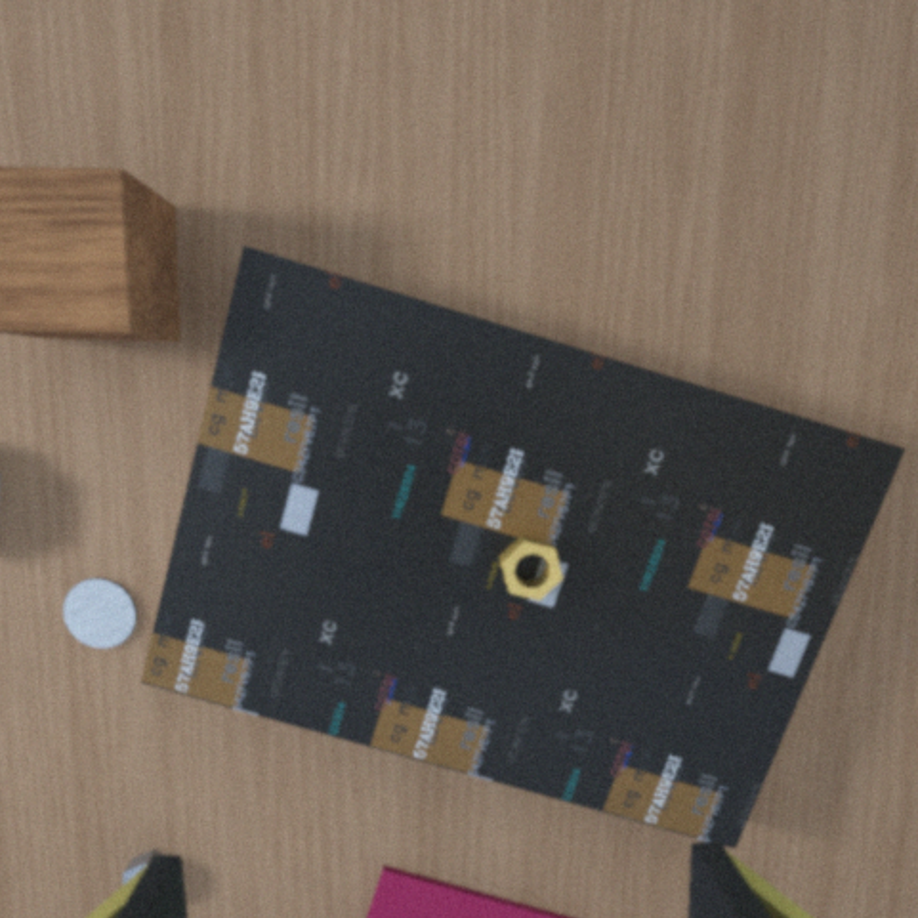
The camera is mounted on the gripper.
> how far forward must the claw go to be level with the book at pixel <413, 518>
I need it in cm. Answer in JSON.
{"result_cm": 11.3}
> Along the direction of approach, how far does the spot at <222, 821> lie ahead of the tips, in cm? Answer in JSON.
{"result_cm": 13.6}
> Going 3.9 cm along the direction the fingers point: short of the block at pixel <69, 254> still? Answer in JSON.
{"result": true}
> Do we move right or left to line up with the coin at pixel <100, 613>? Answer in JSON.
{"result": "left"}
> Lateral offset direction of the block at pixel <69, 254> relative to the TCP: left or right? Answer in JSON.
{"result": "left"}
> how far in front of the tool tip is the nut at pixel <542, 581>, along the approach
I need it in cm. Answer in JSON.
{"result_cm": 10.6}
